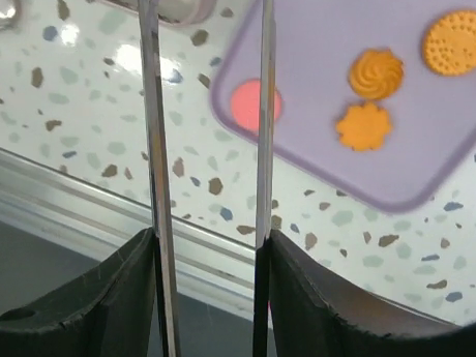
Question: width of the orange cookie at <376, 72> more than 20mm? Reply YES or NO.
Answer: YES.

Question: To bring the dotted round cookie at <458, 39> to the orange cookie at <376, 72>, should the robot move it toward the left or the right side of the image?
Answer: Left.

